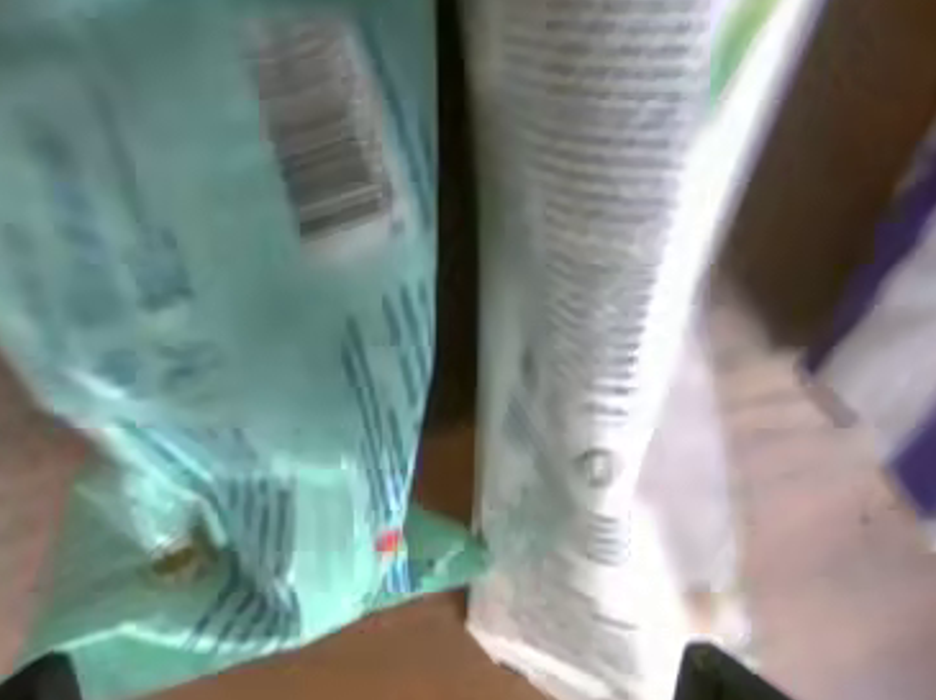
Would the printed barcode appear on the left or right if this photo were shown unmirrored?
[A] right
[B] left
B
Rotate the picture so its right edge becomes the top. Is the small green packet near (111, 124) now above or below the printed barcode?
[A] above
[B] below
B
After exchanging the two side halves of this picture, would the left half contain the small green packet near (111, 124)?
[A] yes
[B] no
B
